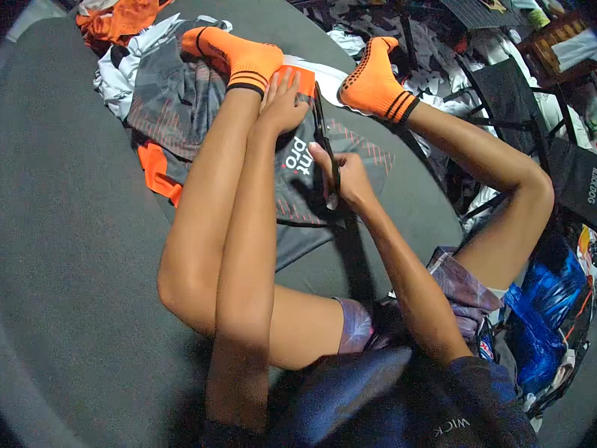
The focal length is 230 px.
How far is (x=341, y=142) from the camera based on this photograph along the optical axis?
0.387 meters

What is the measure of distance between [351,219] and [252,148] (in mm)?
206

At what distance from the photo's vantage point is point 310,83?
380 millimetres

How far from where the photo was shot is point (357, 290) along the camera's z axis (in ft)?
1.349

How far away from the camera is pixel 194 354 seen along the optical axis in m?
0.244

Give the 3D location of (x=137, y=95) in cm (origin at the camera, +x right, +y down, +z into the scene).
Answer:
(-34.2, -27.6, 34.0)

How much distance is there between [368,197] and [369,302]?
0.698 ft

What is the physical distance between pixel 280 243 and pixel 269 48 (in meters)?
0.381

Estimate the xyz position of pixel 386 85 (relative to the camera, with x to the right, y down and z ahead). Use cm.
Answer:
(16.4, -25.9, 34.8)

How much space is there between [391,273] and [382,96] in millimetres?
310

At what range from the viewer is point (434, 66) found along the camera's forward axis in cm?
74.2

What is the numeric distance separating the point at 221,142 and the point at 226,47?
0.696ft

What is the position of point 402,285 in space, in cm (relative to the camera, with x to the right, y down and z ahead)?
(14.9, 8.7, 29.5)

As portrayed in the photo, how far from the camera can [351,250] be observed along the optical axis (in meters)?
0.403

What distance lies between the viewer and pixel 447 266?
38.2 centimetres

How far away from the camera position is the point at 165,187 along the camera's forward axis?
379 mm

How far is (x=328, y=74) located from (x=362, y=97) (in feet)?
0.299

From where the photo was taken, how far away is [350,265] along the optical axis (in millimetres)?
407
